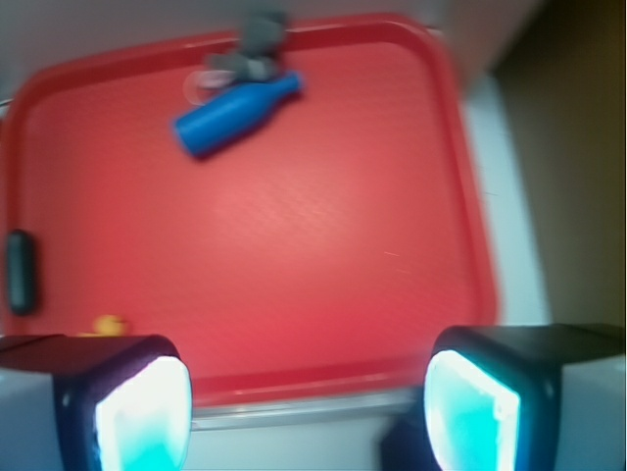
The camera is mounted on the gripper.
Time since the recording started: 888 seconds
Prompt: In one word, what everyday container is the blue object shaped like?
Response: Bottle

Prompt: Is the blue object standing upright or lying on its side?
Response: The blue object is lying on its side.

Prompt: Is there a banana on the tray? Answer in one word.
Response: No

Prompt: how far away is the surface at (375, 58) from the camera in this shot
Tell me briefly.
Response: 29.2cm or so.

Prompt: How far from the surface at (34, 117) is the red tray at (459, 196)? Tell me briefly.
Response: approx 41.1cm

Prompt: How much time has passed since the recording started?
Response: 888 seconds

